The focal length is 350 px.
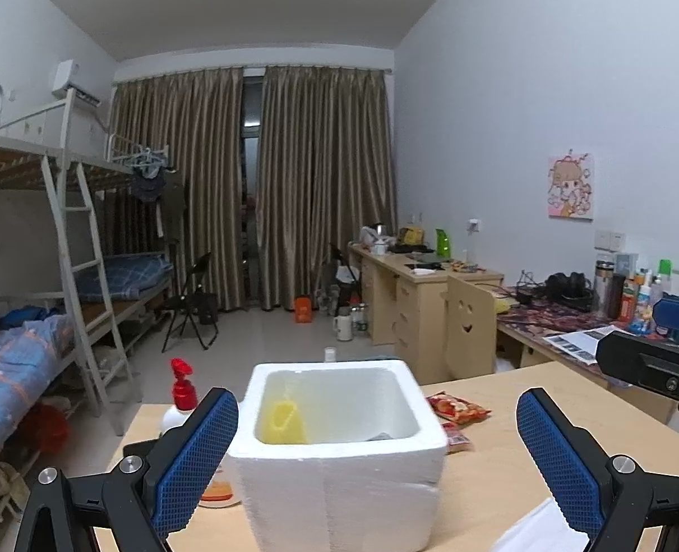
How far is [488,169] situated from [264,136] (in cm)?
242.5

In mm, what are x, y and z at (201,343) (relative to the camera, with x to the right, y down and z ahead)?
(-1202, 560, 2773)

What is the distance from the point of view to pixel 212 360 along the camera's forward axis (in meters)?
2.470

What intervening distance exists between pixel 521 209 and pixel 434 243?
1.162m

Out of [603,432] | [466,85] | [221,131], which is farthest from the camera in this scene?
[221,131]

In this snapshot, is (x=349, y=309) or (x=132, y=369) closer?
(x=132, y=369)

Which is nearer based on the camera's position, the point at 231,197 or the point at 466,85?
the point at 466,85

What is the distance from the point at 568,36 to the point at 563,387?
161.3 cm

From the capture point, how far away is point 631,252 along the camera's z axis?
0.969 metres

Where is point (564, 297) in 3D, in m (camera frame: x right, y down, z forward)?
(0.883, 0.076, 1.156)

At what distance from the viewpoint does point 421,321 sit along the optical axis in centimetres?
179.5

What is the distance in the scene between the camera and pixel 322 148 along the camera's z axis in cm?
355.1

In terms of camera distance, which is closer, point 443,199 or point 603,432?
point 603,432

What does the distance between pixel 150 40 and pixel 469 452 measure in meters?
4.362

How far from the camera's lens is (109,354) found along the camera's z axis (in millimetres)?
1847

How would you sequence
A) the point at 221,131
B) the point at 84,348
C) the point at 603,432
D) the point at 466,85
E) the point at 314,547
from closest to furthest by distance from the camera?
the point at 314,547 → the point at 603,432 → the point at 84,348 → the point at 466,85 → the point at 221,131

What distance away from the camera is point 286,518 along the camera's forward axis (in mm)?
244

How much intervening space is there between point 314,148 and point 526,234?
8.460 feet

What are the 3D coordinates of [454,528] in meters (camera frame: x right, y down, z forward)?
(0.122, 0.285, 0.297)

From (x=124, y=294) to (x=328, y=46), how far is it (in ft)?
11.004

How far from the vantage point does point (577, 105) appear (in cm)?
115.3

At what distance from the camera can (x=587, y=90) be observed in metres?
1.071

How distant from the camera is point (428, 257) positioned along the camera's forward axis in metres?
2.463
